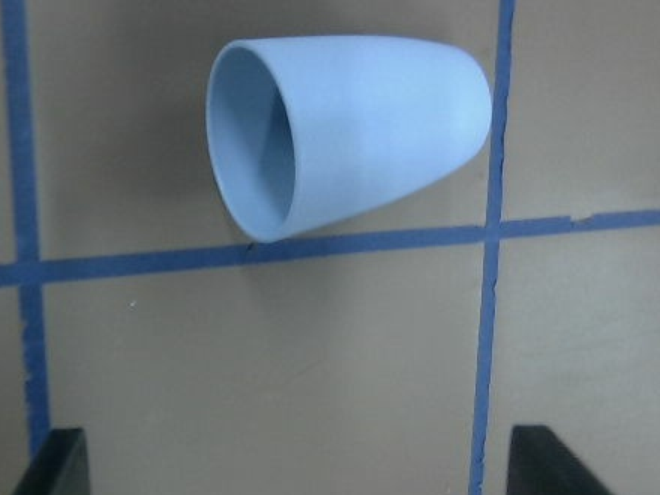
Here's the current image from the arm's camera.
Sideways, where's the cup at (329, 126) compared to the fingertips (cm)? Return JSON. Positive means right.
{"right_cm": 1.5}
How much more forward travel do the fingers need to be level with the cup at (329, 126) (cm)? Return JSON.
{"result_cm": 10.5}
